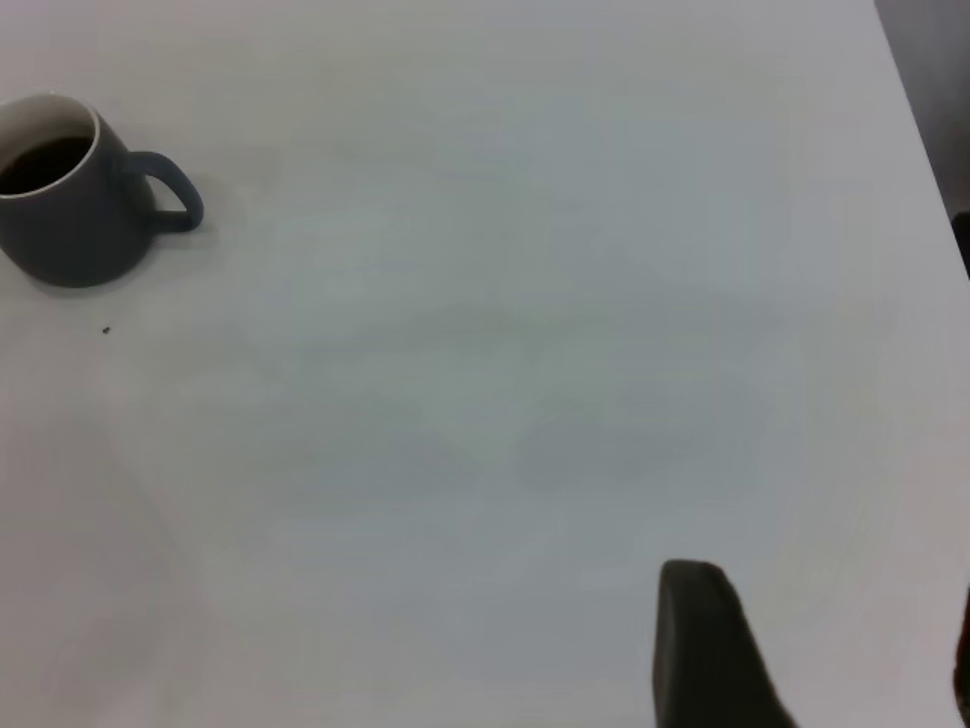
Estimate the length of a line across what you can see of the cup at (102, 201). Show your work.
Actual size ≈ 10.3 cm
Endpoints: (102, 117), (102, 284)
Apparent size = 284 - 117 = 167 px
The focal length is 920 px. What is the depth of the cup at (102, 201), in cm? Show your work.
Distance from the camera = focal length * actual size / apparent size = 920 * 10.3 / 167 = 56.7 cm
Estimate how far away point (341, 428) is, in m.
0.52
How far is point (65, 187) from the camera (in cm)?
51.4
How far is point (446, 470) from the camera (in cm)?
50.8
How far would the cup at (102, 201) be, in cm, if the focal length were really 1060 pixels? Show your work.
Distance from the camera = focal length * actual size / apparent size = 1060 * 10.3 / 167 = 65.4 cm
